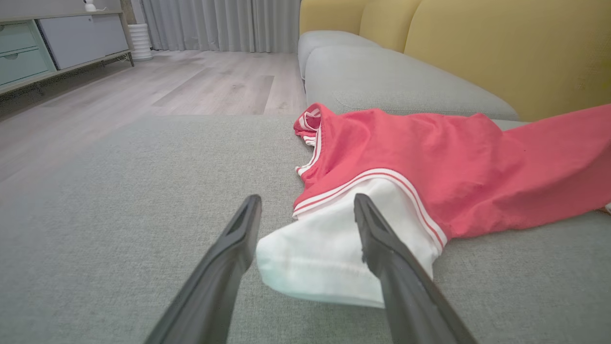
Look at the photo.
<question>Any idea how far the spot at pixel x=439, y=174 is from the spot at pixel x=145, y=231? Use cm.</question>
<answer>28.2 cm</answer>
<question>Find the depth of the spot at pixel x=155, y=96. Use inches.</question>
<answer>66.1 in</answer>
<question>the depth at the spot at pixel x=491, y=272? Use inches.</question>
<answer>6.9 in</answer>
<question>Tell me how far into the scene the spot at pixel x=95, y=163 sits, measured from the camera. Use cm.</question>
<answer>29.6 cm</answer>
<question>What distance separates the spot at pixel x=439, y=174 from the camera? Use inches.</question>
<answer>9.4 in</answer>
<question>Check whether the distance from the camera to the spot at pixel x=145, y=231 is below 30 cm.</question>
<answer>yes</answer>
